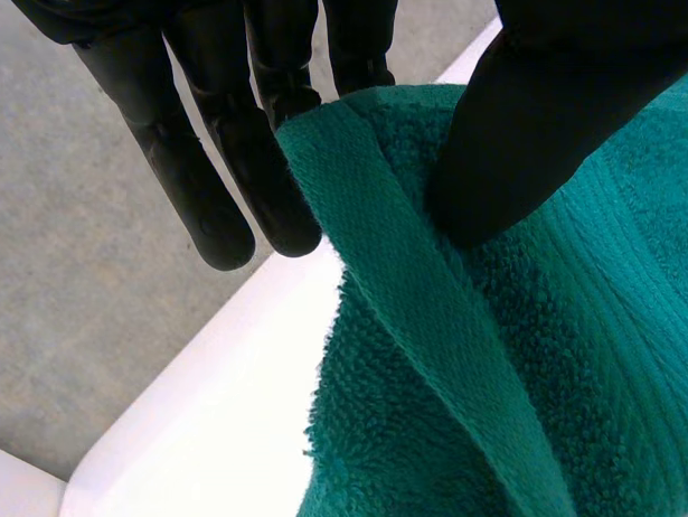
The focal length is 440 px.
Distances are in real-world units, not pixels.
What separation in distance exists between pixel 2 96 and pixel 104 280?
250 millimetres

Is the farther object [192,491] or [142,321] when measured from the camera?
[142,321]

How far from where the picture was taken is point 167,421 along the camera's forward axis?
0.504 meters

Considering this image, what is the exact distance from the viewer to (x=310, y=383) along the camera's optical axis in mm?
361

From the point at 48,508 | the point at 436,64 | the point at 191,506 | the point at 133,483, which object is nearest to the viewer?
the point at 191,506

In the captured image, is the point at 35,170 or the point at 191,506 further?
the point at 35,170

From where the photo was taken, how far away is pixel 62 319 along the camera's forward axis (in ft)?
1.912

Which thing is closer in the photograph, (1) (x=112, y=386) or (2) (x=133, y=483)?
(2) (x=133, y=483)

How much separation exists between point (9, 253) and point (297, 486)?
1.614 feet

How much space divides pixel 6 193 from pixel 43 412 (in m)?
0.296

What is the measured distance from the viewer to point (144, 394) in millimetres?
628

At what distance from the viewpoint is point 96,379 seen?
0.613 meters

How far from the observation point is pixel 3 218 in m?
0.538

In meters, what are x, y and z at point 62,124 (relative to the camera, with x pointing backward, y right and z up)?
(-0.547, -0.355, 0.169)

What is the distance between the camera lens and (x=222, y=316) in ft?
2.101

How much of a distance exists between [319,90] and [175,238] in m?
0.315

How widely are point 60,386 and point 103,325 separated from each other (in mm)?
100

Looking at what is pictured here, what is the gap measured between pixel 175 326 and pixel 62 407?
18.2 cm

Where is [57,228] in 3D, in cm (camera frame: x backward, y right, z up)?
(-56.3, -37.1, 3.9)

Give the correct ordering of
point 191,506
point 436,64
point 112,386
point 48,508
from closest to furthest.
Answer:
point 191,506 < point 48,508 < point 112,386 < point 436,64

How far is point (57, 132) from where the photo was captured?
0.546 metres

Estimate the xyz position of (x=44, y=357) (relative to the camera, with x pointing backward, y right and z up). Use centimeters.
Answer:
(-58.1, -40.2, -13.3)

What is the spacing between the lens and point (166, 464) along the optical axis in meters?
0.431
